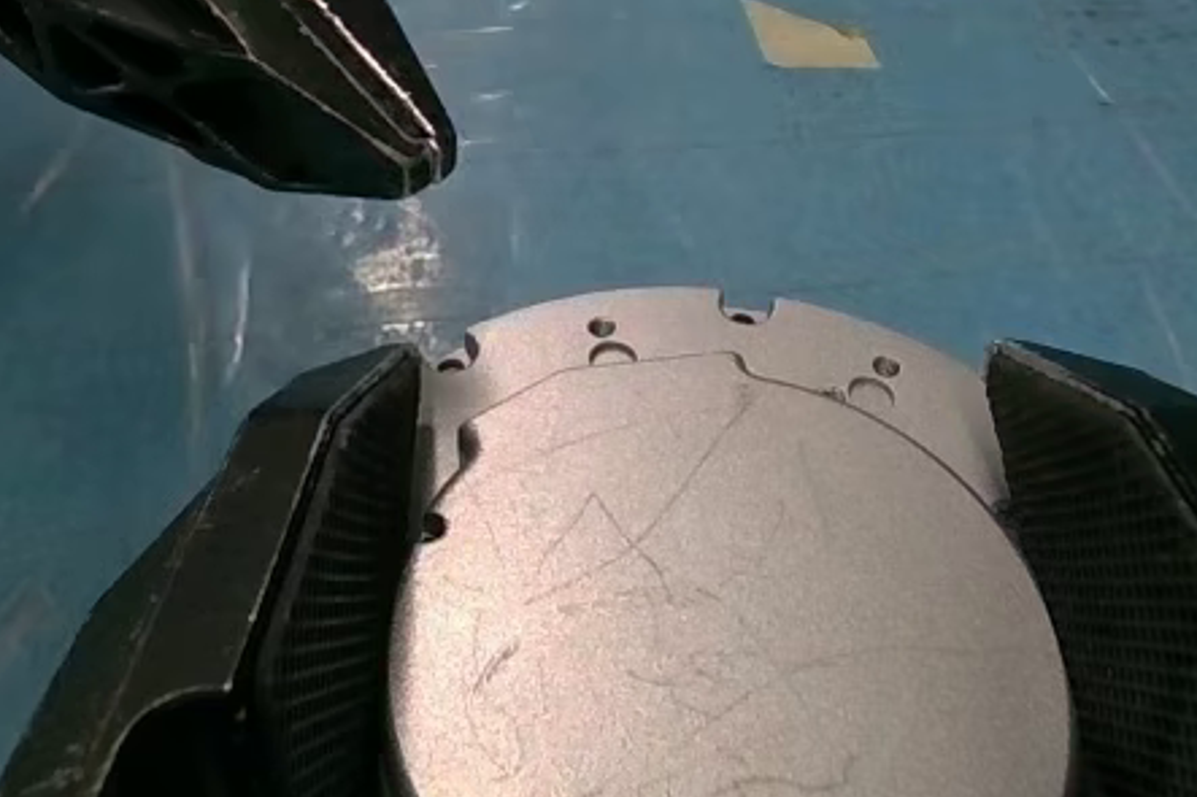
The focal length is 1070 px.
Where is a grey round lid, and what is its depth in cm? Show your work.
Position in the image: (730, 671)
Endpoints: (400, 610), (1040, 606)
Apparent size = sqrt((1040 - 400)^2 + (610 - 606)^2) = 640 px
Actual size: about 4.9 cm
Depth = focal length * actual size / apparent size = 1070 * 4.9 / 640 = 8.2 cm
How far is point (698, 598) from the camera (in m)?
0.082
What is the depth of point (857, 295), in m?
0.179
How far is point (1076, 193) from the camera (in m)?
0.199
